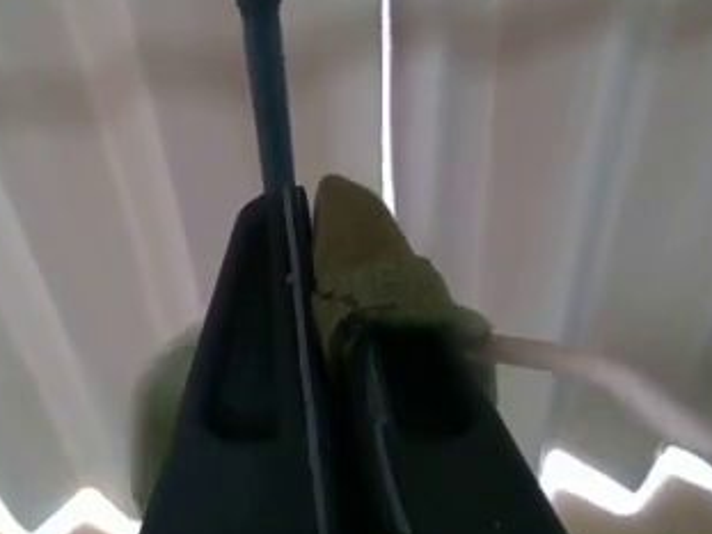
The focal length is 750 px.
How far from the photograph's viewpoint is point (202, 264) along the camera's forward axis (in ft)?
2.666

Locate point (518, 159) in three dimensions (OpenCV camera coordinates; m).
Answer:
(0.155, -0.106, 0.758)

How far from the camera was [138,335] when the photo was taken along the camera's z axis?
903mm

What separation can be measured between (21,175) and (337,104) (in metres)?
0.322

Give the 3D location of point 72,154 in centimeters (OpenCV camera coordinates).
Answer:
(-28.1, -11.1, 70.4)

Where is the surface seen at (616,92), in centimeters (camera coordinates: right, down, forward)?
(22.7, -15.6, 69.6)

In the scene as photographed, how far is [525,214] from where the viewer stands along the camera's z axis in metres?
0.808

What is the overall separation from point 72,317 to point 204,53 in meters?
0.386

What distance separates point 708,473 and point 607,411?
307mm

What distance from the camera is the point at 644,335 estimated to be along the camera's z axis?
0.959m

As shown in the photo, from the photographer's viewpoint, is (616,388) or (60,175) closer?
(60,175)

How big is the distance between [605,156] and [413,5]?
0.260 meters

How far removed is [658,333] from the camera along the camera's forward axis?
956mm

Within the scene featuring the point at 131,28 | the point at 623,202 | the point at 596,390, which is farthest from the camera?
the point at 596,390

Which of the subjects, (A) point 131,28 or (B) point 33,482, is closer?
(A) point 131,28

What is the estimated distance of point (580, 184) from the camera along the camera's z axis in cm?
76.5

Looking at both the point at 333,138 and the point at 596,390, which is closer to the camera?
the point at 333,138

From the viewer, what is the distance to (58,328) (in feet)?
2.885

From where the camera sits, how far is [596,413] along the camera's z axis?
1.068 m

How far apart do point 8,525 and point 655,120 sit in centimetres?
116.2

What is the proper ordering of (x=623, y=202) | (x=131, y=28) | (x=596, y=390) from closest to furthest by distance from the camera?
(x=131, y=28) < (x=623, y=202) < (x=596, y=390)

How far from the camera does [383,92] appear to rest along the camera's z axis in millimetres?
668

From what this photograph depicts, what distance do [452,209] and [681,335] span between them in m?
0.364
